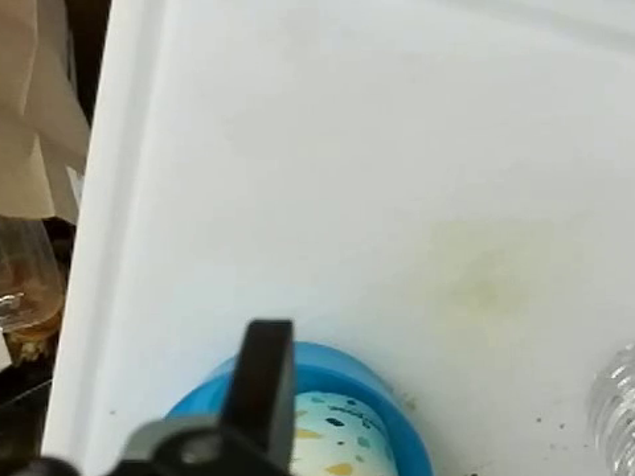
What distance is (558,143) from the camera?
39.9cm

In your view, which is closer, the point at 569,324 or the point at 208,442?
the point at 208,442

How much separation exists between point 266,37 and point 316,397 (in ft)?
0.488

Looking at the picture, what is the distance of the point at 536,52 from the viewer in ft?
1.269

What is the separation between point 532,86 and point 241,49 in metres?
0.118

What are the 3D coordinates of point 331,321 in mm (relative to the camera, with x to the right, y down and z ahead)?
(7, 37, 426)

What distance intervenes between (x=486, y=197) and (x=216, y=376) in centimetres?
13.9

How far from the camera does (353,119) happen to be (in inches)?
15.64

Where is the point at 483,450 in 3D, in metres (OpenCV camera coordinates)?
(0.077, 0.099, 0.446)

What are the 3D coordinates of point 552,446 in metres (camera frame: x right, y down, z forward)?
(0.109, 0.097, 0.444)

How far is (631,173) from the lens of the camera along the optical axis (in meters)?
0.403

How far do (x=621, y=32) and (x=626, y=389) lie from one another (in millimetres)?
150

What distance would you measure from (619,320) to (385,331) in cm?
10.4

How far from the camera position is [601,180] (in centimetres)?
40.4

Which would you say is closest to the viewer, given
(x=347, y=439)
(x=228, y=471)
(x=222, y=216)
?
(x=228, y=471)

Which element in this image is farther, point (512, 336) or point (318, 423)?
point (512, 336)

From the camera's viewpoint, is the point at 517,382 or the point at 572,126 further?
the point at 517,382

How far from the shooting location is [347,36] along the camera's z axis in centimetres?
38.7

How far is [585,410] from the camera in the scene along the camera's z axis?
43.8 centimetres

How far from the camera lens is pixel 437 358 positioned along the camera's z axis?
0.430 metres

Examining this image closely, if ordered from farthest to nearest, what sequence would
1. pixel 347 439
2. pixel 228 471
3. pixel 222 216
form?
pixel 222 216 > pixel 347 439 > pixel 228 471

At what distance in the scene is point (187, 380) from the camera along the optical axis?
440mm

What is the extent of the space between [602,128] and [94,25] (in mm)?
542
